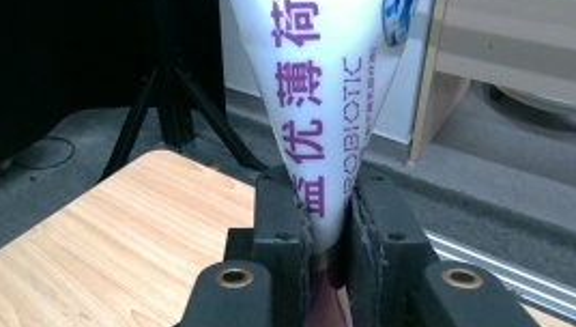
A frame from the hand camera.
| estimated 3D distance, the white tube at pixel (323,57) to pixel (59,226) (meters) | 0.462 |
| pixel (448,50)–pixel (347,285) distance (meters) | 1.302 |
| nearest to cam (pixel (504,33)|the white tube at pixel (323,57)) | white tube at pixel (323,57) |
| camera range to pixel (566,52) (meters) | 1.127 |
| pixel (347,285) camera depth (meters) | 0.096 |
